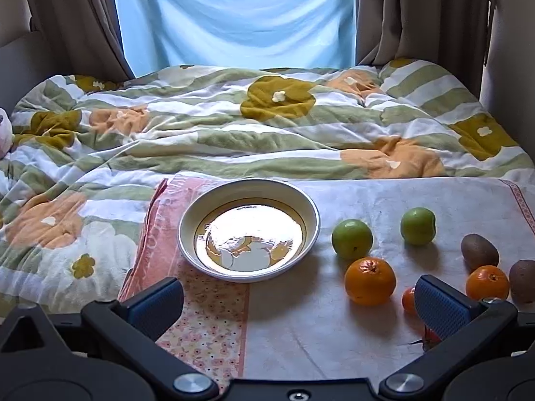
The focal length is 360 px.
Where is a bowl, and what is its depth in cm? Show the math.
Pixel: (246, 230)
Edge pixels: (178, 230), (319, 230)
Apparent span = 319 - 178 = 141 px
Physical span: about 19.7 cm
Distance from the camera = focal length * physical span / apparent span = 360 * 19.7 / 141 = 50.3 cm
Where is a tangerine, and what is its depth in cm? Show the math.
Pixel: (370, 278)
Edge pixels: (344, 281), (395, 281)
Apparent span = 395 - 344 = 51 px
Physical span: about 6.1 cm
Distance from the camera = focal length * physical span / apparent span = 360 * 6.1 / 51 = 43.1 cm
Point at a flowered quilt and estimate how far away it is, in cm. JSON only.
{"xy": [48, 224], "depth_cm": 80.3}
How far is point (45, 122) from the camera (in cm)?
105.4
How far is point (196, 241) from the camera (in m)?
0.496
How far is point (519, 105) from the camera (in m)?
1.222
